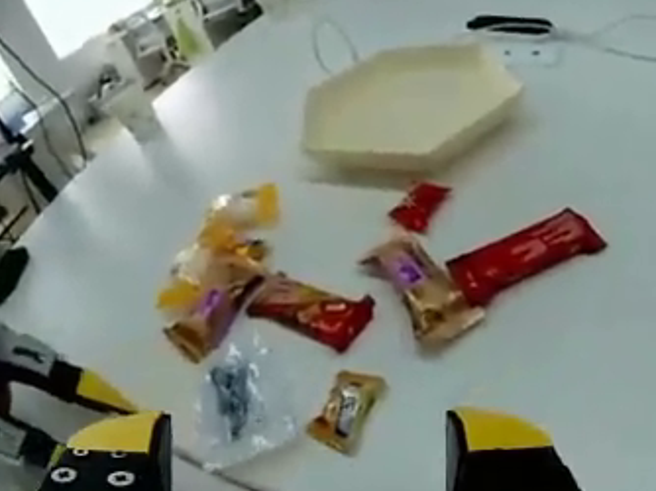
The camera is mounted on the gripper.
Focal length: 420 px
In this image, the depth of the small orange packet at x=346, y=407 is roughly 19.6 centimetres.
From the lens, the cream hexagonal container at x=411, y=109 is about 36.9 centimetres away.
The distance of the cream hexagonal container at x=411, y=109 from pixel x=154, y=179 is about 32.0 centimetres.
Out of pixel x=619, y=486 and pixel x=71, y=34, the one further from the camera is pixel x=71, y=34.
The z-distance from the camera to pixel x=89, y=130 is 385.5 centimetres.
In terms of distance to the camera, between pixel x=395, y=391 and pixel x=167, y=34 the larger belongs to pixel x=167, y=34.
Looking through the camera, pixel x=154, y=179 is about 48.2 centimetres away.
